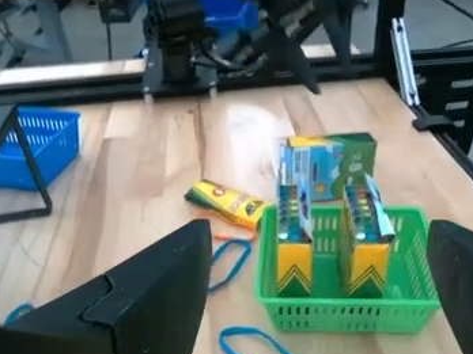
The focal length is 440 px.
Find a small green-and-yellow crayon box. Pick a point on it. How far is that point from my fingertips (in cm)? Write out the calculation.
Where the fingertips would meet: at (324, 243), depth ≈ 11.0 cm
Small green-and-yellow crayon box: at (366, 229), depth ≈ 33.5 cm
Ahead = object depth - fingertip depth = 33.5 - 11.0 = 22.5 cm
Right of the fingertips ≈ 5.3 cm
Down from the fingertips ≈ 2.9 cm
Straight-line distance = √(ahead² + right² + down²) = √(22.5² + 5.3² + 2.9²) = 23.3 cm
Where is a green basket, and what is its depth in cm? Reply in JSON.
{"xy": [326, 312], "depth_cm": 35.2}
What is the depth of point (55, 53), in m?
2.125
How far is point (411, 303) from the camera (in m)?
0.337
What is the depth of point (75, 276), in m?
0.433
